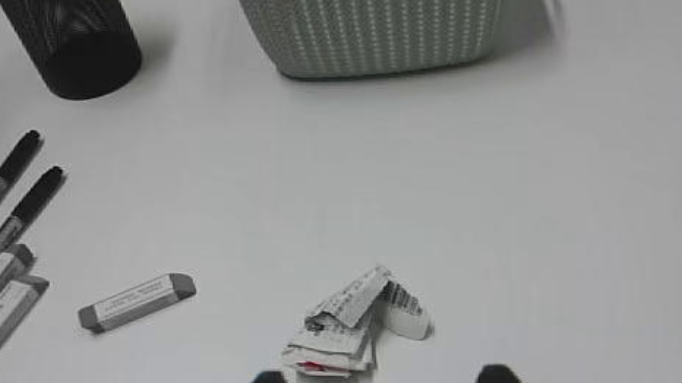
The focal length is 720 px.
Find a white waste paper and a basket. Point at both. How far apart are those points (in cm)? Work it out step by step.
White waste paper: pixel (331, 345), depth ≈ 36.1 cm
Basket: pixel (331, 13), depth ≈ 45.5 cm
Offset across the image ≈ 20.1 cm
Depth offset = 45.5 - 36.1 = 9.4 cm
Straight-line distance = √(offset across the image² + depth offset²) = √(20.1² + 9.4²) = 22.2 cm
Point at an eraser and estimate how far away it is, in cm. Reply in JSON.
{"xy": [164, 291], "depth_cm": 39.3}
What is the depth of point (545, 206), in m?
0.417
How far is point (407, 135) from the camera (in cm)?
46.5
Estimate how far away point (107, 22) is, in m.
0.502
